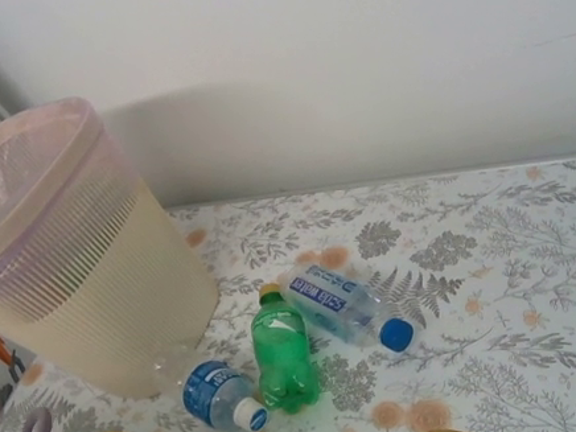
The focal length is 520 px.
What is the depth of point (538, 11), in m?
0.538
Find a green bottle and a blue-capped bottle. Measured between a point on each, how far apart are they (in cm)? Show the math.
Green bottle: at (279, 332), depth ≈ 55.9 cm
Blue-capped bottle: at (332, 301), depth ≈ 55.3 cm
Difference across the image ≈ 6.5 cm
Depth difference = 55.9 − 55.3 = 0.6 cm
Distance = √(difference across the image² + depth difference²) = √(6.5² + 0.6²) = 6.5 cm
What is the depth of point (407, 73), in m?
0.638
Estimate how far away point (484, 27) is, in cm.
56.7
